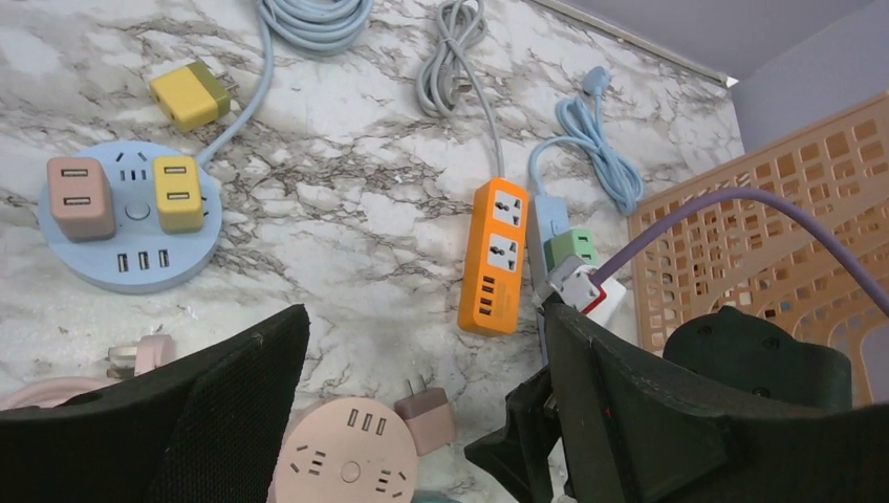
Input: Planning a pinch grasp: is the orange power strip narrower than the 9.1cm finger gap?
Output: yes
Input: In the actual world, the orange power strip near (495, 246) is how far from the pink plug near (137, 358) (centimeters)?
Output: It comes to 30.3cm.
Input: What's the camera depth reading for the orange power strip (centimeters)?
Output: I'd say 44.9cm.
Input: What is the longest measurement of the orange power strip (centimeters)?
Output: Looks like 16.3cm.
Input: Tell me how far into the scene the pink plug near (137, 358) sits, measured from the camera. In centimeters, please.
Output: I'd say 29.1cm.
